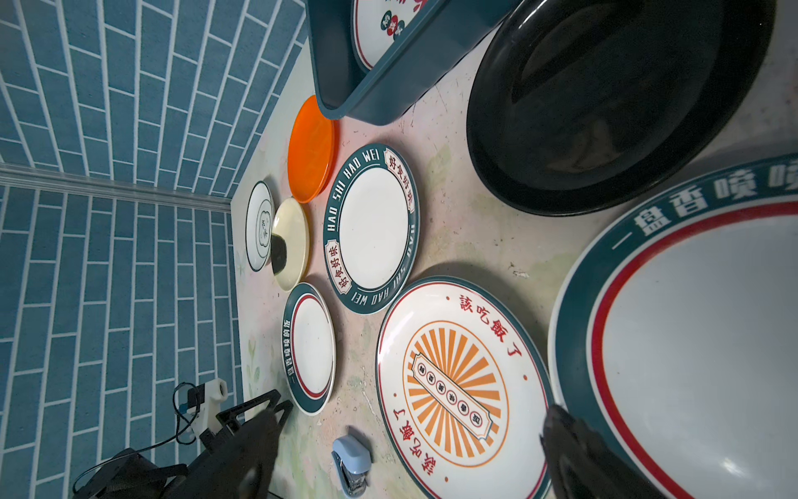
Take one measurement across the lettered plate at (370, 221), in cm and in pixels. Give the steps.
Physical size ≈ 18.0 cm
Edges: (370, 144), (370, 313)
Apparent size = 313 − 144 = 169 px
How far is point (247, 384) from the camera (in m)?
0.70
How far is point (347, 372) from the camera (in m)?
0.38
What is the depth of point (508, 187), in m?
0.20
